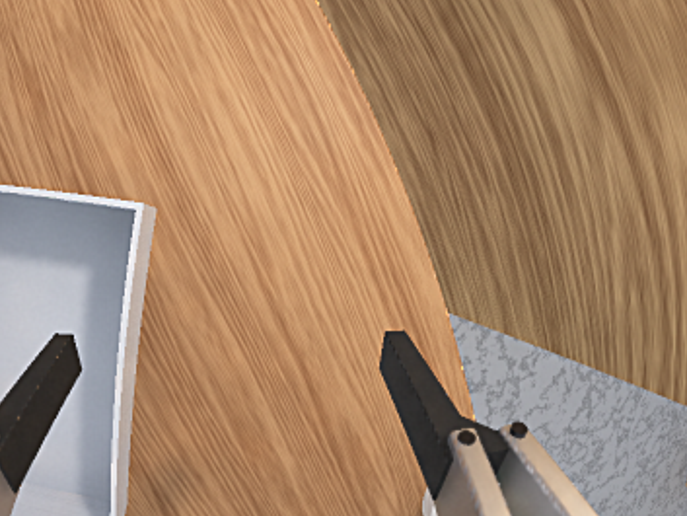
What distance is the point at 339,515 from the camera at (centimeters)? Just the number. -> 29
How far from the camera would you say the point at 2,287 is (centimeters)? Just the number. -> 20
Could you work out the distance between the point at 339,515 and the point at 466,265 (centimeters)? Just the number. -> 49
Compute the depth of the point at 53,493 in camera coordinates. I need it in centimeters. Just the number. -> 21
Which lies at a shorter distance from the camera: the point at 466,265 or the point at 69,289? -> point at 69,289
So how far is the point at 82,102 from the point at 2,287 (centimeters)? Just the number. -> 13
Estimate the camera's range to the point at 82,102. I need it in centimeters. Just the number. -> 21
